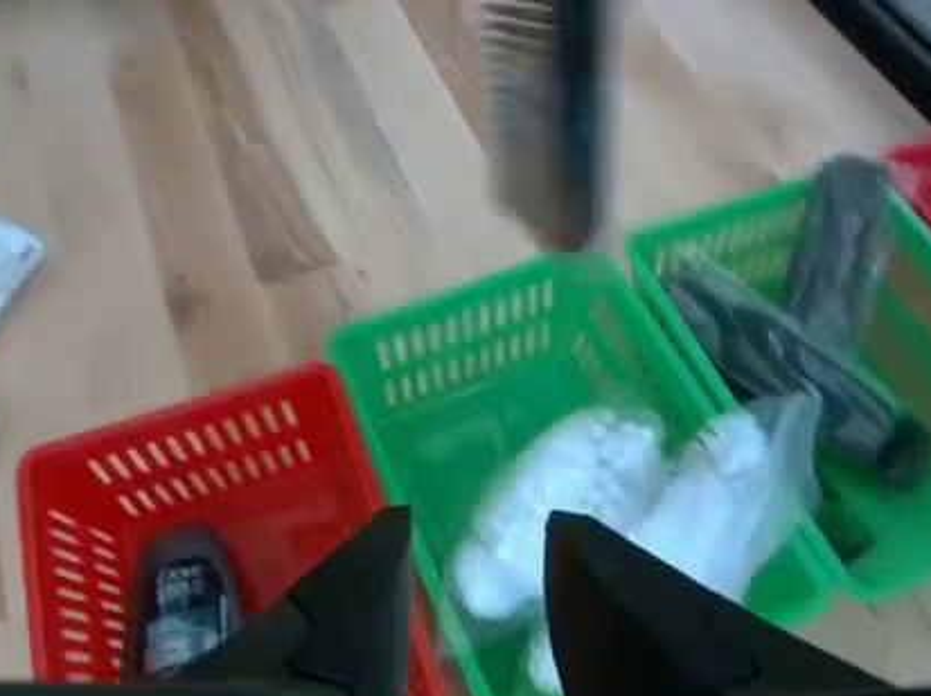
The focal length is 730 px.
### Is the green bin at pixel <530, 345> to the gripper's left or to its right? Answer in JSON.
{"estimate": "right"}

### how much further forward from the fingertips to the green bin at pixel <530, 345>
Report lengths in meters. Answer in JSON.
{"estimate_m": 0.207}

